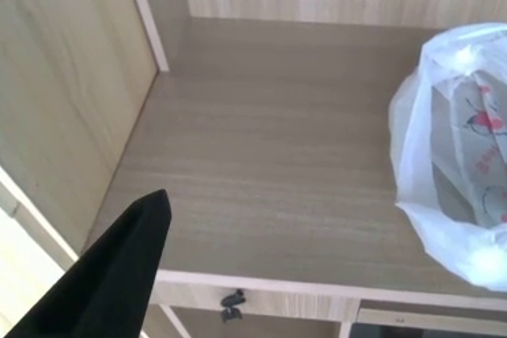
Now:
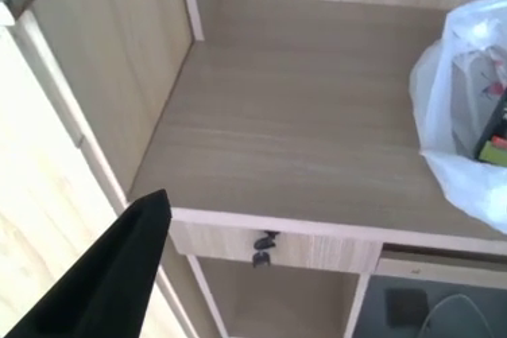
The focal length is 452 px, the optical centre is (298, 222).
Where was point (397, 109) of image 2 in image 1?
[375, 145]
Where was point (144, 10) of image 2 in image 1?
[93, 51]
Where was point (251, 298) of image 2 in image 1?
[238, 326]
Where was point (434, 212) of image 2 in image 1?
[415, 266]
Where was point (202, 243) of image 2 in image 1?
[172, 296]
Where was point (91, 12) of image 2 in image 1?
[18, 68]
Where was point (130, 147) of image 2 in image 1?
[81, 202]
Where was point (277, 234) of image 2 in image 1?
[246, 292]
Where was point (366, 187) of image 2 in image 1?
[339, 238]
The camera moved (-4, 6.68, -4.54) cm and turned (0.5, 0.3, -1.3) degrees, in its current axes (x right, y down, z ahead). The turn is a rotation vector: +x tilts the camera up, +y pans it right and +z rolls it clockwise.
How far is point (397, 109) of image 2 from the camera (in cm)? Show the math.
In image 1: (375, 145)
Lens distortion: small
With the camera's turn undone = (375, 145) rotated by (-0.5, -0.3, 1.3) degrees = (374, 151)
Parallax in y = 151 - 109 = 42 px
Pixels from centre = 151 - 222 = -71 px
Depth = (focal length * move down - pixels from centre * move ahead) / parallax = (452 * 6.68 - (-71) * (-4.54)) / 42 = (3019.36 - 322.34) / 42 = 2697.02 / 42 = 64.2 cm
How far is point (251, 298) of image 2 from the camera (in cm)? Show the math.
In image 1: (238, 326)
Lens distortion: small
With the camera's turn undone = (238, 326) rotated by (-0.5, -0.3, 1.3) degrees = (233, 329)
Parallax in y = 329 - 298 = 31 px
Pixels from centre = 329 - 222 = 107 px
Depth = (focal length * move down - pixels from centre * move ahead) / parallax = (452 * 6.68 - 107 * (-4.54)) / 31 = (3019.36 - (-485.78)) / 31 = 3505.14 / 31 = 113.1 cm
